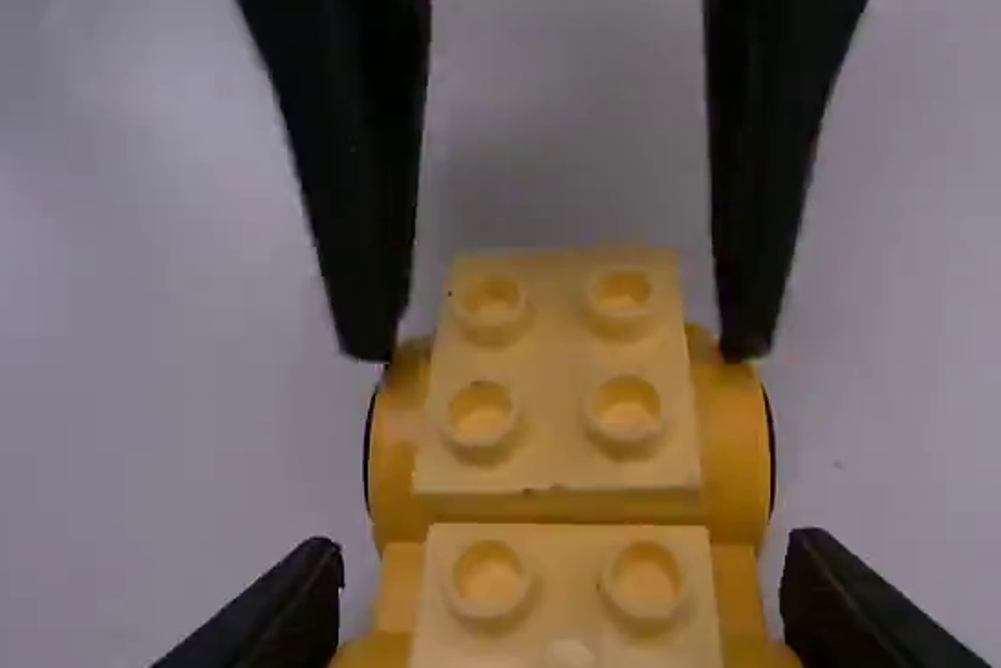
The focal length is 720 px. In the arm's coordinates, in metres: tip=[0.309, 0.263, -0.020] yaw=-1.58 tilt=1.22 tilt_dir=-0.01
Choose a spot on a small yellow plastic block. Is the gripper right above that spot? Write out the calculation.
Small yellow plastic block: pixel (562, 634)
Spot straight below the gripper: (573, 577)
Offset right in the image ≈ -0.001 m
Offset up in the image ≈ -0.014 m
Image right, in the arm's axes = (cos(yaw), sin(yaw)) = (cos(-1.58), sin(-1.58)) = (-0.009, -1.000)
Image up, in the arm's axes = (-sin(yaw), cos(yaw)) = (1.000, -0.009)
Move = offset right × image right + offset up × image up = -0.001 × (-0.009, -1.000) + (-0.014) × (1.000, -0.009) = (-0.014, 0.001) m
New position = tip + move = (0.309, 0.263) + (-0.014, 0.001) = (0.295, 0.264) m
Distance to move = √((-0.014)² + 0.001²) = 0.014 m
Lined up (within 0.02 m)? 0.014 < 0.02, so yes
